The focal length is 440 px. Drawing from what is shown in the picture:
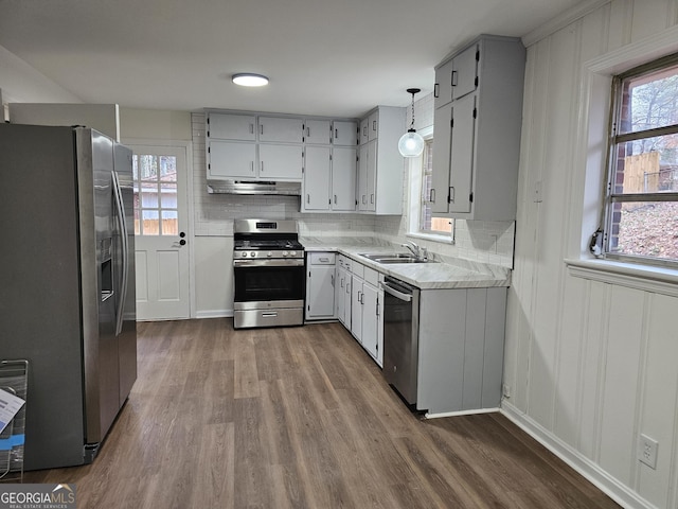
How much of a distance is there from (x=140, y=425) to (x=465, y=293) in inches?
88.8

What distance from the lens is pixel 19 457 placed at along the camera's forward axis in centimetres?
217

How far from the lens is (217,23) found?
2588mm

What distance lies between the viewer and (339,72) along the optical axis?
3518 mm

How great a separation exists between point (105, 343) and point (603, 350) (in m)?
2.67

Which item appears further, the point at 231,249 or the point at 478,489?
the point at 231,249

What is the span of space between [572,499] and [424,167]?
3172 mm

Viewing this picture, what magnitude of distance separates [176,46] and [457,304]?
2.56m

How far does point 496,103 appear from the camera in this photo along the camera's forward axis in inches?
109

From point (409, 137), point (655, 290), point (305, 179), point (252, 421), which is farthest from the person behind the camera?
point (305, 179)

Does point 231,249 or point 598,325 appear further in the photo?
point 231,249

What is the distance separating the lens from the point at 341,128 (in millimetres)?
5344

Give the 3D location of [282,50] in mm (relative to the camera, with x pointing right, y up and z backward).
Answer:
(-390, 1404, -3016)

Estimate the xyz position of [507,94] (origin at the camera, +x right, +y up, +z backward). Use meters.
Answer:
(1.08, 1.02, -2.79)

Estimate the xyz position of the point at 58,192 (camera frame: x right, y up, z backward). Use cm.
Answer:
(-141, 31, -221)

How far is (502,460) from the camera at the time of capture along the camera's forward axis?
7.98ft

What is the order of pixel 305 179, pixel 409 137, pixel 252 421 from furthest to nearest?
pixel 305 179 > pixel 409 137 > pixel 252 421

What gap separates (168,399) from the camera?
315cm

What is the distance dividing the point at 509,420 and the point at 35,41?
401cm

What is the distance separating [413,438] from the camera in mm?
2660

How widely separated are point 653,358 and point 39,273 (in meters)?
2.96

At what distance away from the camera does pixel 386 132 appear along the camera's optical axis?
15.4 ft

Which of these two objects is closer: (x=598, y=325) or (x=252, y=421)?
(x=598, y=325)
